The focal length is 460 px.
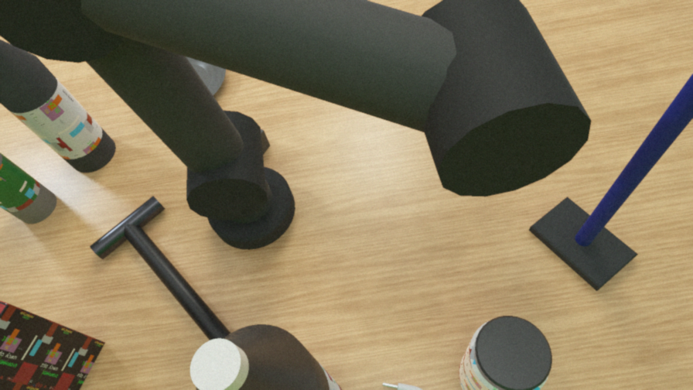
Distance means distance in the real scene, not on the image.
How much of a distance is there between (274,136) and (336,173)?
130mm

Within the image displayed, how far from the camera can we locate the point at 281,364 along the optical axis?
0.311 meters

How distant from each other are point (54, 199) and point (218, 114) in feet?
1.364

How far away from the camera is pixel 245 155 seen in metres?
0.542

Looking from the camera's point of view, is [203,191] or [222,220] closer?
[203,191]

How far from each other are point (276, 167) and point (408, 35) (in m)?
0.463

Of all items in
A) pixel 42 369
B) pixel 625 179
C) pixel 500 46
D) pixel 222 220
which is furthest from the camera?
pixel 222 220

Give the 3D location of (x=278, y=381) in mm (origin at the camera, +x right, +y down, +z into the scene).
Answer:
(-45, 122, 303)

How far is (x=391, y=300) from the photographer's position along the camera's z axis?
0.592 meters

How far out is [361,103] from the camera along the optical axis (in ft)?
0.994

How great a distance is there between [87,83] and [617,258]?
3.006 ft

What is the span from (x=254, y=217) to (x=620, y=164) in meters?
0.516

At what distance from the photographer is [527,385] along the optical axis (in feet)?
1.304

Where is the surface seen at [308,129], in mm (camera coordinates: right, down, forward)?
(-62, -106, 748)

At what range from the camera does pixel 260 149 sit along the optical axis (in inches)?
22.63

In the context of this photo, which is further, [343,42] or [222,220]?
[222,220]

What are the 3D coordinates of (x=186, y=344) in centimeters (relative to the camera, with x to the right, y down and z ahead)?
(-20.5, 19.2, 59.4)

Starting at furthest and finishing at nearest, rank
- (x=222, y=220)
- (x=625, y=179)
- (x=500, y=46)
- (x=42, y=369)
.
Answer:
1. (x=222, y=220)
2. (x=42, y=369)
3. (x=625, y=179)
4. (x=500, y=46)

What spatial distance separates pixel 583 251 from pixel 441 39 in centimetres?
41.5

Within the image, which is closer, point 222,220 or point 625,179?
point 625,179

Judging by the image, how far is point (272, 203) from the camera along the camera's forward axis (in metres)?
0.645

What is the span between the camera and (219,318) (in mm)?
607

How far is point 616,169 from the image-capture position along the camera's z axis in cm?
64.7
